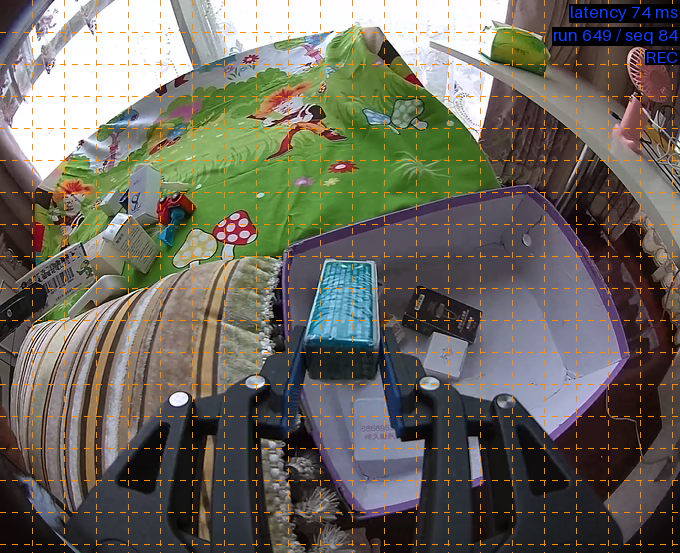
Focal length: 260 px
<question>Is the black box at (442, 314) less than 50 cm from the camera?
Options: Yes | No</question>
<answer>Yes</answer>
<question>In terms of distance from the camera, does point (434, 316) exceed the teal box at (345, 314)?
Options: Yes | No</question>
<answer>Yes</answer>
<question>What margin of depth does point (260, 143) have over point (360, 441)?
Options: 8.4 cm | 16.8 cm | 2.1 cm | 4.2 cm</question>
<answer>16.8 cm</answer>
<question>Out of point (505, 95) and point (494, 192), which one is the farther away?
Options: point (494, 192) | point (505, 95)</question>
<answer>point (505, 95)</answer>
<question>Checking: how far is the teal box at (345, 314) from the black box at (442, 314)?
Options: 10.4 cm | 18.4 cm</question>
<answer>18.4 cm</answer>
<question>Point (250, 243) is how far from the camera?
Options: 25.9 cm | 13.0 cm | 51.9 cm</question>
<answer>25.9 cm</answer>
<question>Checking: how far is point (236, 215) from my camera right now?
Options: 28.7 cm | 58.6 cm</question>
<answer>28.7 cm</answer>
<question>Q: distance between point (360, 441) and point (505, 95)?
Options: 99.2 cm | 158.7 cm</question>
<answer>99.2 cm</answer>
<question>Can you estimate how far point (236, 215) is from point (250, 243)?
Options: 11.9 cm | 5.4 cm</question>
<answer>5.4 cm</answer>
